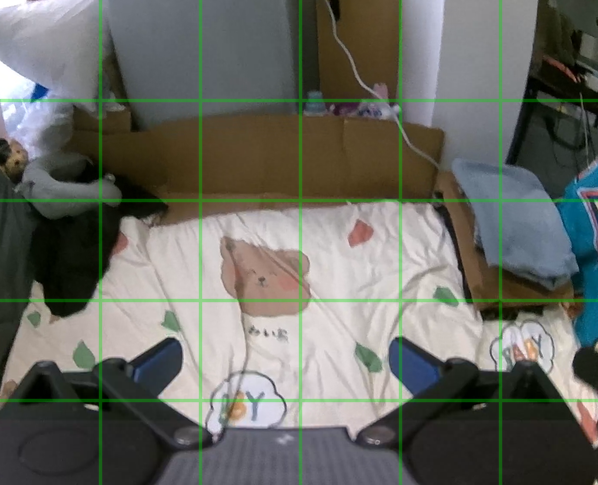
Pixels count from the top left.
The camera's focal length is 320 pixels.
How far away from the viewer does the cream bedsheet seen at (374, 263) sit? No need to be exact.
Looks like 64cm.
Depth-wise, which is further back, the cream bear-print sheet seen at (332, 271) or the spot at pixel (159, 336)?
Probably the cream bear-print sheet seen at (332, 271).
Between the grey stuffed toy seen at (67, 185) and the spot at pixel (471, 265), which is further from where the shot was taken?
The grey stuffed toy seen at (67, 185) is farther.
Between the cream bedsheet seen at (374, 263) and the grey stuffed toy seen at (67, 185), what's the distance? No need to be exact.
The distance is about 72cm.
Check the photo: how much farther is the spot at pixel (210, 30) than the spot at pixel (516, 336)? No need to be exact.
Something like 11cm.
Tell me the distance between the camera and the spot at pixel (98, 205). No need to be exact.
64cm, roughly.
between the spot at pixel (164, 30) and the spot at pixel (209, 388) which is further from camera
The spot at pixel (164, 30) lies farther out.
